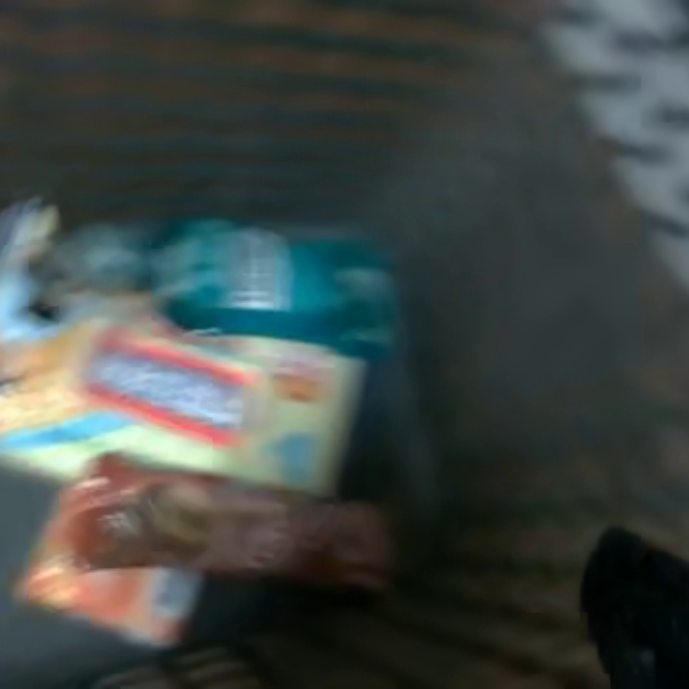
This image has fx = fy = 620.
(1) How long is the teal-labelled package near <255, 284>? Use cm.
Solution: 14 centimeters
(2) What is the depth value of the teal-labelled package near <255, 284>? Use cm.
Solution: 34 centimeters
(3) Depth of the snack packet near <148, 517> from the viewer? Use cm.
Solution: 28 centimeters
